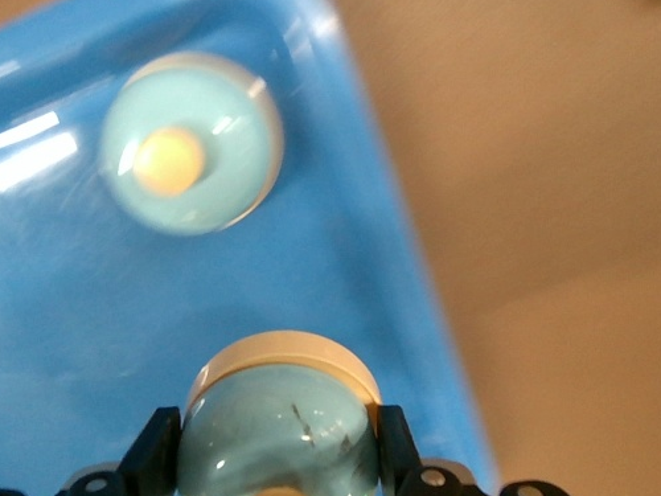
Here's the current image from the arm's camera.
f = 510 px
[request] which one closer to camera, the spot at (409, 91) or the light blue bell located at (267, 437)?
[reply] The light blue bell located at (267, 437).
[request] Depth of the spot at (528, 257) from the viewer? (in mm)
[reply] 221 mm.
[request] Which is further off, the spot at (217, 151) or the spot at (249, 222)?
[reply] The spot at (249, 222).
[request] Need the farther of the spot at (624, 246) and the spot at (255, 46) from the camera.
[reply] The spot at (624, 246).
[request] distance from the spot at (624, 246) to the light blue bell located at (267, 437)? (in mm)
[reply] 174 mm.
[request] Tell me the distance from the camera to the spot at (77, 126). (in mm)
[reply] 192 mm.
